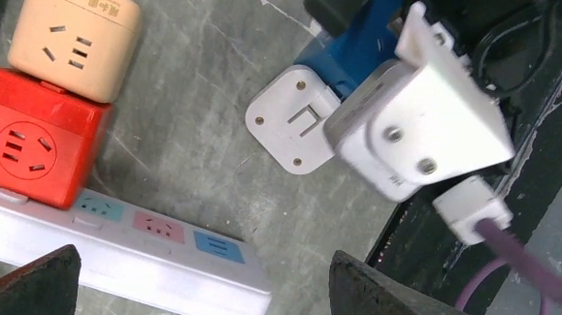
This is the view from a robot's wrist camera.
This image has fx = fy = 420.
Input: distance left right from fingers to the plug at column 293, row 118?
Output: right 0.053 metres
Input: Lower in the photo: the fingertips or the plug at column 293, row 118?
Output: the fingertips
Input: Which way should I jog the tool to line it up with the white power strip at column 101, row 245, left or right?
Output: left
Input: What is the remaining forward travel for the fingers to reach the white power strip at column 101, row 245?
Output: about 0.044 metres
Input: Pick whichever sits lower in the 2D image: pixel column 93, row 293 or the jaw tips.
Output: pixel column 93, row 293
